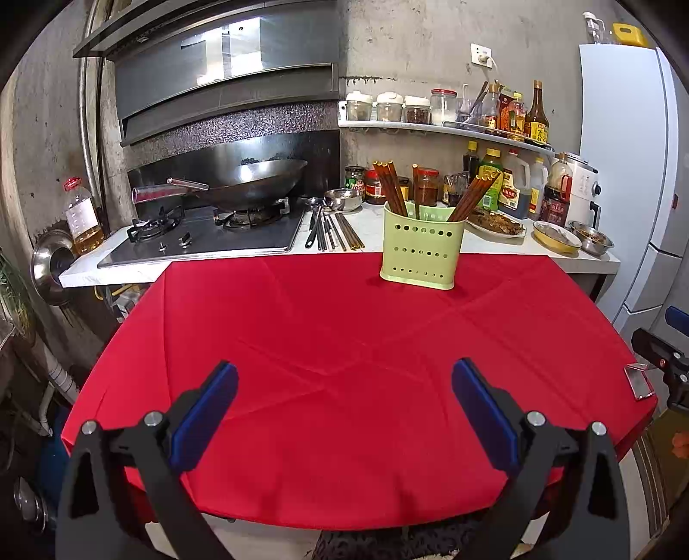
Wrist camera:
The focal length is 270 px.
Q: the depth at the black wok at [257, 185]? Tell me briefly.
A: Somewhere near 58.2 centimeters.
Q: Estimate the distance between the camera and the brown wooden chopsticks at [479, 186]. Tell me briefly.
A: Looks like 30.8 centimeters.
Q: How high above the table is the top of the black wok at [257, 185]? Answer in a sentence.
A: It reaches 19.7 centimeters.
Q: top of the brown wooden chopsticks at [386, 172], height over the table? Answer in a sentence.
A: It reaches 21.4 centimeters.
